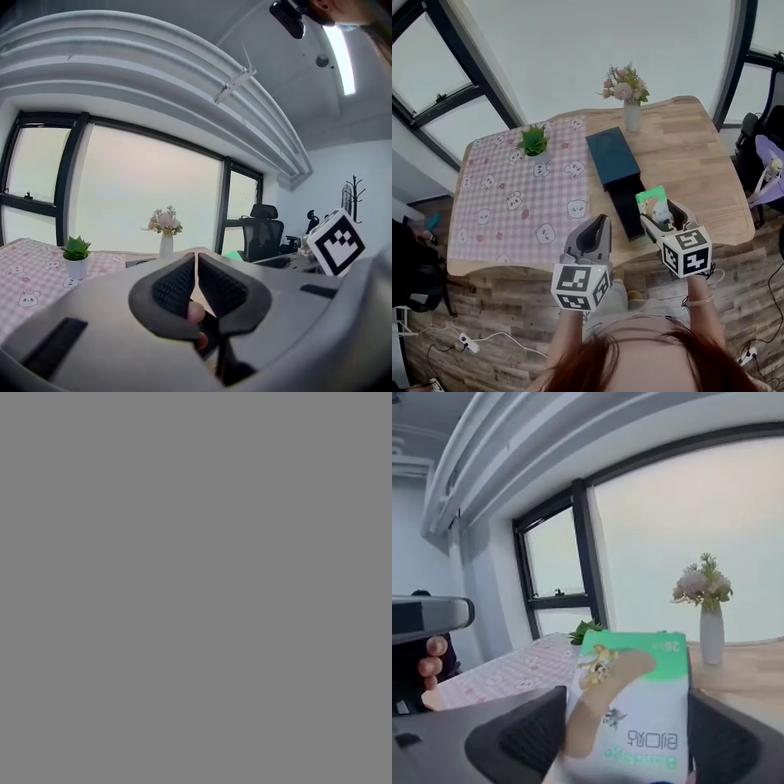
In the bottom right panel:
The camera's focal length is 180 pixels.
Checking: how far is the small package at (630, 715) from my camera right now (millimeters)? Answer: 81 millimeters or so.
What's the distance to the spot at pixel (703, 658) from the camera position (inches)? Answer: 18.6 inches from the camera.
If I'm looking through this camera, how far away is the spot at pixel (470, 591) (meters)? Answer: Close to 2.192 meters.
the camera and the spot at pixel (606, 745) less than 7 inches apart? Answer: yes
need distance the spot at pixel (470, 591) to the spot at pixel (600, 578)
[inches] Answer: ~69.9 inches
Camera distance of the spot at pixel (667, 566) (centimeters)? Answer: 106.5 centimeters or so.
